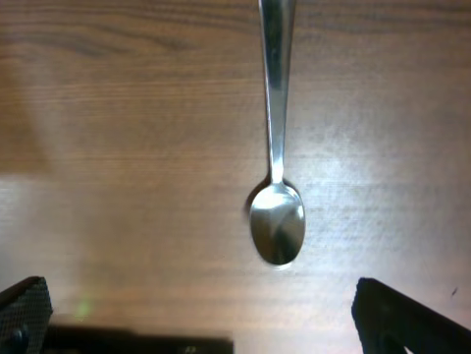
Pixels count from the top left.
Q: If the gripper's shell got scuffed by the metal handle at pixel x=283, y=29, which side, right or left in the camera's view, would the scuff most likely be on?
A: Right.
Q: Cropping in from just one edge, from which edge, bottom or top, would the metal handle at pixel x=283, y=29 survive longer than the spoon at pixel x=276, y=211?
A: Bottom.
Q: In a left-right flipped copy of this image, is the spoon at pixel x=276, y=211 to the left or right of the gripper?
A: Left.
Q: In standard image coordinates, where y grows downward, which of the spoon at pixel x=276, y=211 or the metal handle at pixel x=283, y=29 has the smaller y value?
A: The metal handle.
